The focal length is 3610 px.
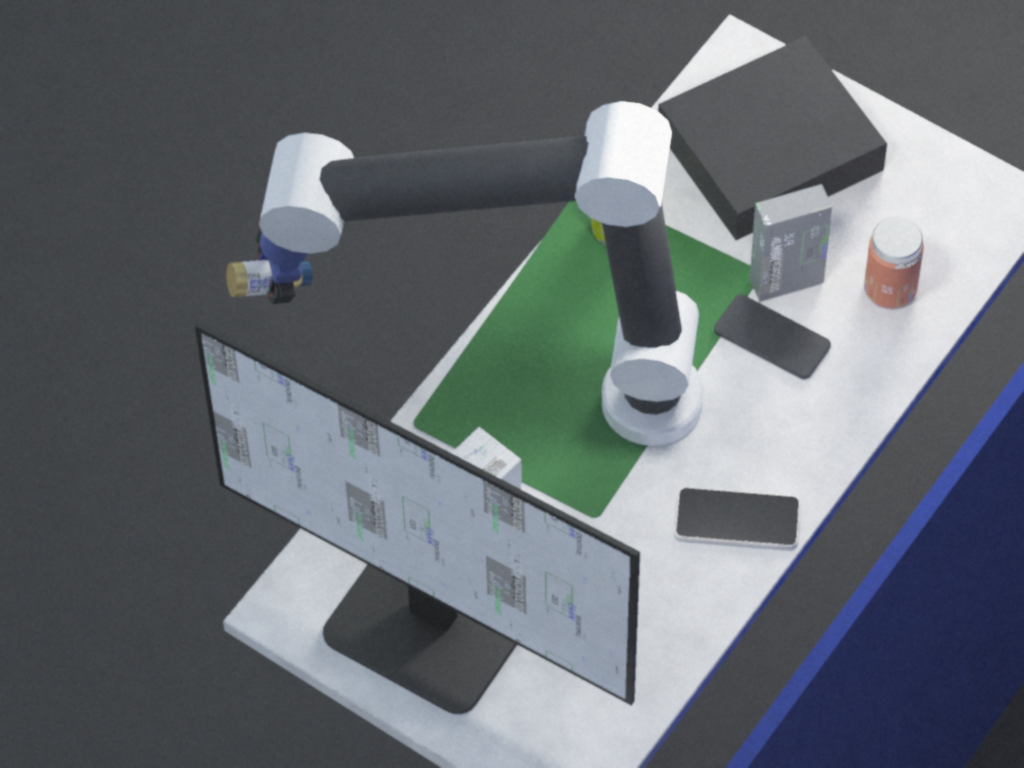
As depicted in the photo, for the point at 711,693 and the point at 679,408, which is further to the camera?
the point at 711,693

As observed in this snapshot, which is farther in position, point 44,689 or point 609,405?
point 44,689

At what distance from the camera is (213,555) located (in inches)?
216.77

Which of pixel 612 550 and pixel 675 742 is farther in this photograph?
pixel 675 742

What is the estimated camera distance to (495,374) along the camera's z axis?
4.692 m

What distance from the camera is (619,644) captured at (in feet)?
13.822

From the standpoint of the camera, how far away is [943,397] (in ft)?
18.506

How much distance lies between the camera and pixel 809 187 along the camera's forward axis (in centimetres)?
478.9

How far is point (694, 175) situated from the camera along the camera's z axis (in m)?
4.835

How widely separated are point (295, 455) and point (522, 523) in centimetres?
34.2

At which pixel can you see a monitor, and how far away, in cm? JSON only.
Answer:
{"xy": [422, 539], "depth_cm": 428.9}

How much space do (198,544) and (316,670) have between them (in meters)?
1.081

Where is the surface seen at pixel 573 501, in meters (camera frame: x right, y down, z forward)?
(0.078, 0.149, 4.590)

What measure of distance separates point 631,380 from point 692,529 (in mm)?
207

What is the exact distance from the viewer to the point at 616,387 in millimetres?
4638

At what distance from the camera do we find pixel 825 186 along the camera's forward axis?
4809mm

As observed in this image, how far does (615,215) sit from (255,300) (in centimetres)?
162.2

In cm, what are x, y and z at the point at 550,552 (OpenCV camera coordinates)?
(4.4, 19.3, 412.7)
